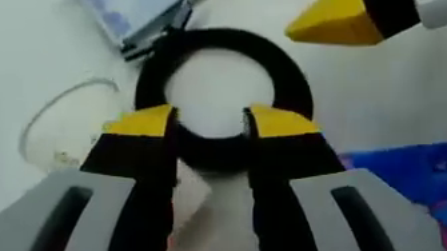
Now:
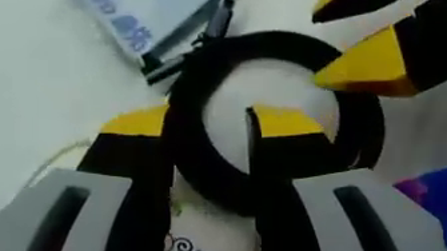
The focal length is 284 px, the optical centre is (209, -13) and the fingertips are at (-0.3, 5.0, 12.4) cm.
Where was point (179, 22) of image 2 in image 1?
[153, 17]
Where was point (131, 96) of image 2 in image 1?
[112, 73]
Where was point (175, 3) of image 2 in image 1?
[151, 4]
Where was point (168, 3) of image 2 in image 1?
[146, 3]
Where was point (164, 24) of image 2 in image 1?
[142, 19]
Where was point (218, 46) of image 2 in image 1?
[180, 35]
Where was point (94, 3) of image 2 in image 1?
[89, 1]
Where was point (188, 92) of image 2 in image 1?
[155, 69]
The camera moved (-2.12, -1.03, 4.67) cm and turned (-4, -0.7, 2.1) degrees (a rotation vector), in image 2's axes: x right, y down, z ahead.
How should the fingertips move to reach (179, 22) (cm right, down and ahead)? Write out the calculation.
Same point in image 1: (153, 17)
Lens distortion: small
With the camera's turn undone = (153, 17) rotated by (4, 0.7, -2.1) degrees = (158, -1)
Disparity in y = -1 - 22 = -23 px
Pixels from centre = -1 - (-13) = 12 px
Depth = (focal length * move down - pixels from centre * move ahead) / disparity = (284 * (-1.03) - 12 * 4.67) / (-23) = (-292.52 - 56.04) / (-23) = -348.56 / (-23) = 15.2 cm
Right of the camera = (x - centre x) * depth / focal length = (179 - 209) * 15.2 / 284 = -1.6 cm
Down from the camera = (y - centre y) * depth / focal length = (22 - (-13)) * 15.2 / 284 = 1.9 cm
From the fingertips = (right, down, depth) - fingertips = (-1.6, 1.9, 15.2) - (-0.3, 5.0, 12.4) = (-1.3, -3.1, 2.8) cm
Is that point where the fingertips would close? no
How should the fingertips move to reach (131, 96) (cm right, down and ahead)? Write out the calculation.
Same point in image 1: (112, 73)
Lens distortion: large, but it has little effect on this depth
With the camera's turn undone = (112, 73) rotated by (4, 0.7, -2.1) degrees = (120, 55)
Disparity in y = 55 - 96 = -41 px
Pixels from centre = 55 - (-13) = 68 px
Depth = (focal length * move down - pixels from centre * move ahead) / disparity = (284 * (-1.03) - 68 * 4.67) / (-41) = (-292.52 - 317.56) / (-41) = -610.08 / (-41) = 14.9 cm
Right of the camera ≈ -4.4 cm
Down from the camera ≈ 6.2 cm
From the fingertips = (right, down, depth) - fingertips = (-4.4, 6.2, 14.9) - (-0.3, 5.0, 12.4) = (-4.1, 1.2, 2.5) cm
Is that point where the fingertips would close? no
